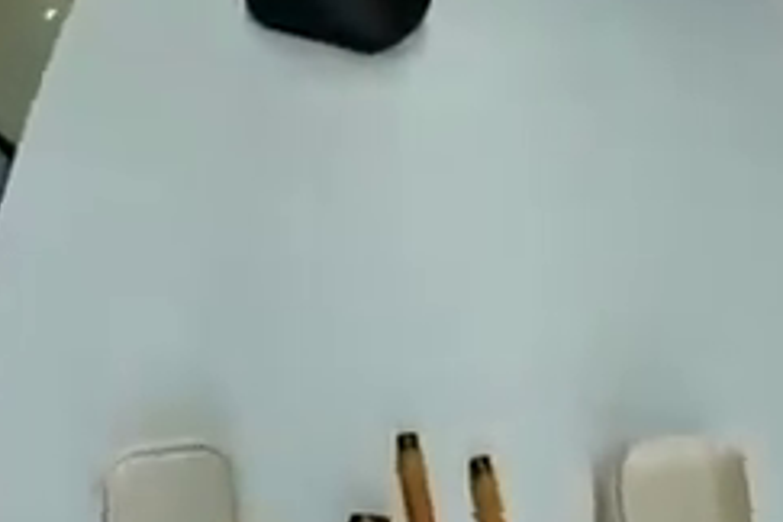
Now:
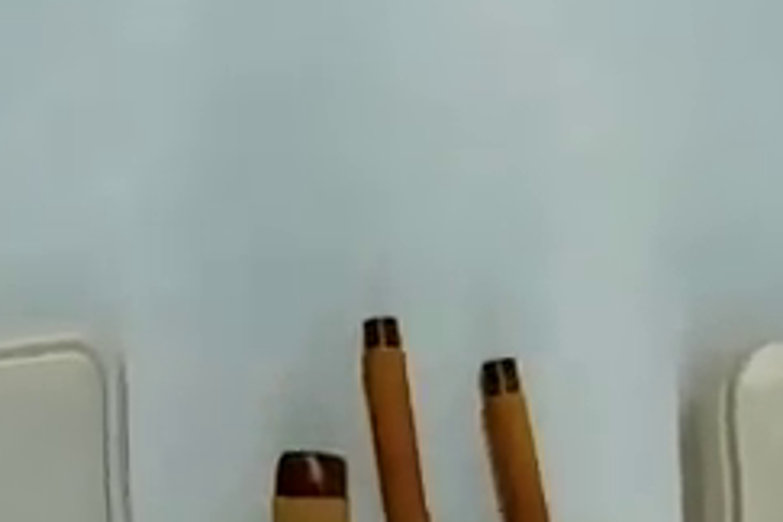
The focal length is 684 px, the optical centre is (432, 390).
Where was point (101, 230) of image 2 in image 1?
[212, 380]
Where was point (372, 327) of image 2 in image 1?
[402, 439]
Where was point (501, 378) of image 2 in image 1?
[482, 470]
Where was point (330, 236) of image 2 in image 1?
[371, 389]
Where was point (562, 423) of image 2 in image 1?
[522, 504]
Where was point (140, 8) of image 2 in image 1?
[218, 207]
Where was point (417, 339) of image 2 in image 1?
[430, 455]
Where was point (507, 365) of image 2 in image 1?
[485, 460]
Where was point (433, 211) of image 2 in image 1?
[437, 371]
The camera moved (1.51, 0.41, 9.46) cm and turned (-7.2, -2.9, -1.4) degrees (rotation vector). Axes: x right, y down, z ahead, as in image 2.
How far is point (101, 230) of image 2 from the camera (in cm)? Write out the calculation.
In image 1: (212, 380)
Lens distortion: too large to triangulate
Depth by eye ≈ 16.0 cm
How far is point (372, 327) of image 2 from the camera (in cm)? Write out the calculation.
In image 1: (402, 439)
Lens distortion: small
Corrected for the turn = (402, 439) rotated by (7.2, 2.9, 1.4) degrees = (437, 353)
Disparity in x = 437 − 372 = 65 px
Pixels from centre = 437 − 432 = 5 px
Depth = (focal length × move right − pixels from centre × move ahead) / disparity = (684 × 1.51 − 5 × 9.46) / 65 = (1032.84 − 47.3) / 65 = 985.54 / 65 = 15.2 cm
